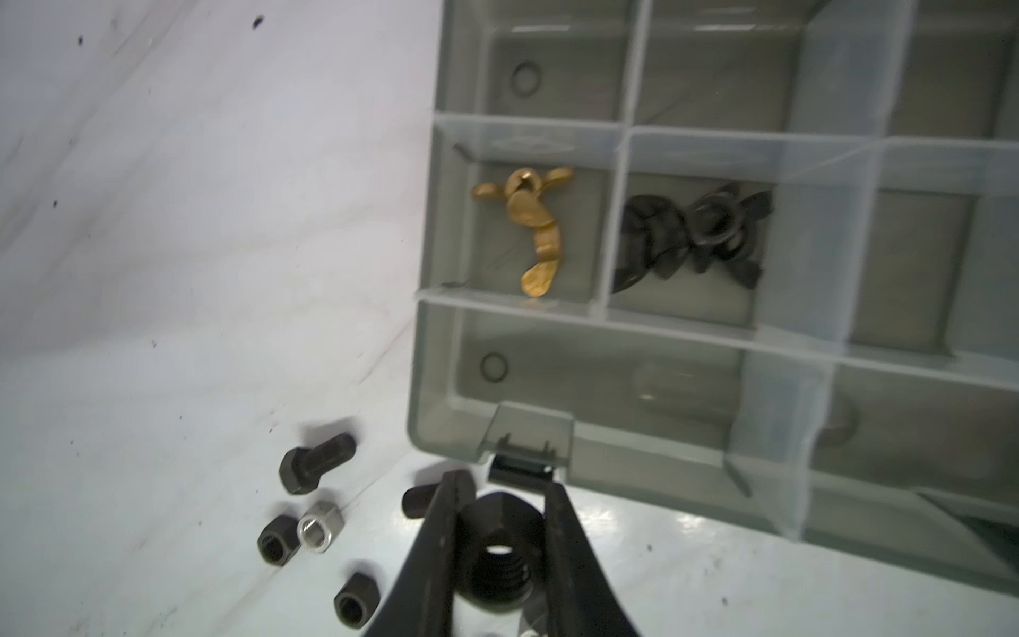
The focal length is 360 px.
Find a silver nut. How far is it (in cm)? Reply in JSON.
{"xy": [320, 525], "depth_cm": 22.6}
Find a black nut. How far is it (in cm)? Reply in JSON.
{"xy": [277, 540], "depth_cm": 23.4}
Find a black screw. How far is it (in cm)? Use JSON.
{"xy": [305, 463], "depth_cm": 21.1}
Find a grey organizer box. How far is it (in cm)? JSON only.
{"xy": [808, 407], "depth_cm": 12.2}
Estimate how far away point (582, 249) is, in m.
0.182
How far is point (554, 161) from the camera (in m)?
0.171
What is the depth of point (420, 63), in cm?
19.3
